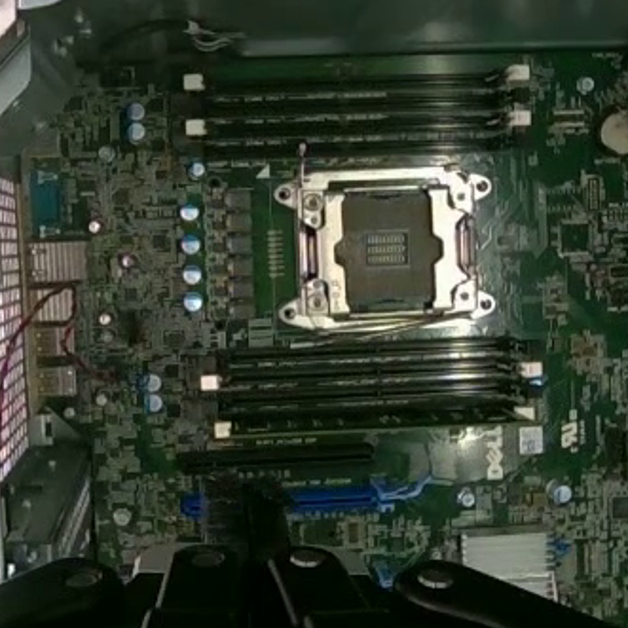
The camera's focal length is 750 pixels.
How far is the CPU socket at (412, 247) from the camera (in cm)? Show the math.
True size: about 8.3 cm
Endpoints: (299, 252), (475, 245)
Apparent size = sqrt((475 - 299)^2 + (252 - 245)^2) = 176 px
Distance = focal length * true size / apparent size = 750 * 8.3 / 176 = 35.4 cm
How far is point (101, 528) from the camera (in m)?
0.35
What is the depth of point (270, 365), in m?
0.35
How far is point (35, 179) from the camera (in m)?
0.34
